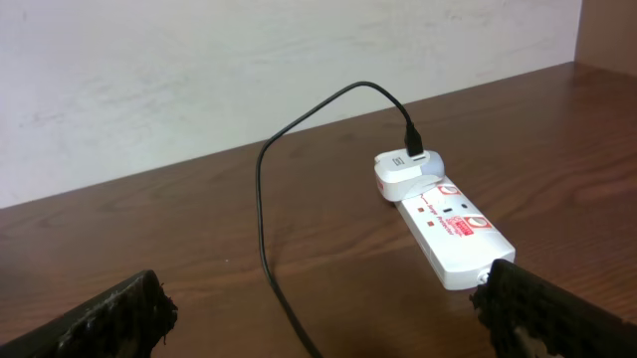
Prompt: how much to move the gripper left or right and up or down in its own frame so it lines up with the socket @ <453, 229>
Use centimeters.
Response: Shift 12.1 cm to the right and 8.9 cm down.

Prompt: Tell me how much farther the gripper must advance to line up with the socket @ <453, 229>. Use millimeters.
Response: 170 mm from the fingertips.

